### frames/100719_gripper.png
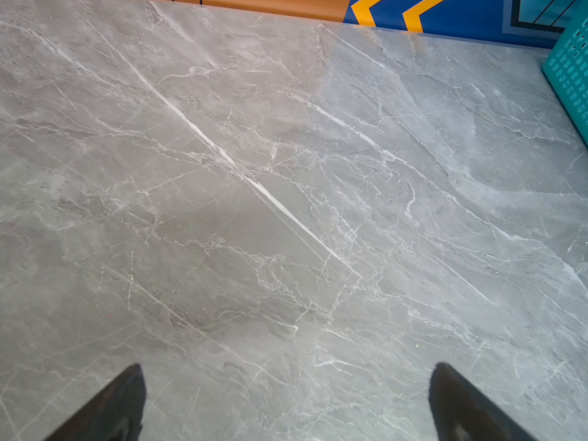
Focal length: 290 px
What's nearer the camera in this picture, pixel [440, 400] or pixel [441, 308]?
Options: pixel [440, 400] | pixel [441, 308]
pixel [440, 400]
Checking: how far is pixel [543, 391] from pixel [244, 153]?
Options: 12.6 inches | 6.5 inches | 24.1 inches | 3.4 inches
12.6 inches
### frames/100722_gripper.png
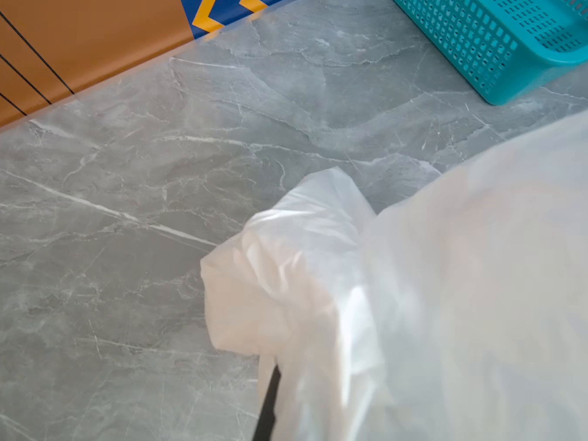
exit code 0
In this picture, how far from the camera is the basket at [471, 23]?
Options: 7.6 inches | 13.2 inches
13.2 inches
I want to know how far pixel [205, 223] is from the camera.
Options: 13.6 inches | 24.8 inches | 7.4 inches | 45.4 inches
13.6 inches
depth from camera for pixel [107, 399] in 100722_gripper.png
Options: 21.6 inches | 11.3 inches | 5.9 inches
11.3 inches
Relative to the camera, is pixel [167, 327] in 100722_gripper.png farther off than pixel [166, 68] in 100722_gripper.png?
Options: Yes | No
No
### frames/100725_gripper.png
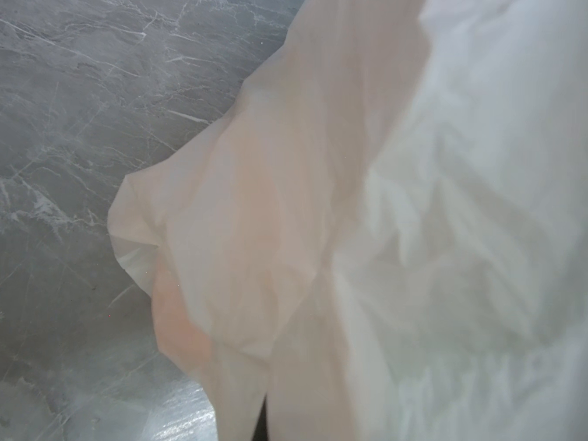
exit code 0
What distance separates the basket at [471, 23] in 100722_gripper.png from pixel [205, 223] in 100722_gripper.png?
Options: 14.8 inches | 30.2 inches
14.8 inches
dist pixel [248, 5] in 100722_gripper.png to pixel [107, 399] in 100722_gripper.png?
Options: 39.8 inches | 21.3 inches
21.3 inches
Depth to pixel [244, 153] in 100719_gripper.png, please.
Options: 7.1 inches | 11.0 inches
11.0 inches
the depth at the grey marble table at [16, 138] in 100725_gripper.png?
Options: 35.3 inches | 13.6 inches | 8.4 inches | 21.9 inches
8.4 inches
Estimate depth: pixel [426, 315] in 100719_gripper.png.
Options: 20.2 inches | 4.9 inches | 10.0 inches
10.0 inches
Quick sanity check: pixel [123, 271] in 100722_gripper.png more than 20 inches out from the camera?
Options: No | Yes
No
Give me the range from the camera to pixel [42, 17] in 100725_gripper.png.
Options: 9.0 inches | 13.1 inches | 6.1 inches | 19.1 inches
9.0 inches
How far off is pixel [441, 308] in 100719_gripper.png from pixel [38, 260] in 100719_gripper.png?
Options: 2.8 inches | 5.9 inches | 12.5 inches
12.5 inches
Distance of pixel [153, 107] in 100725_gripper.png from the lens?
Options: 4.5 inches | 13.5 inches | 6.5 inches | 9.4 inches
9.4 inches
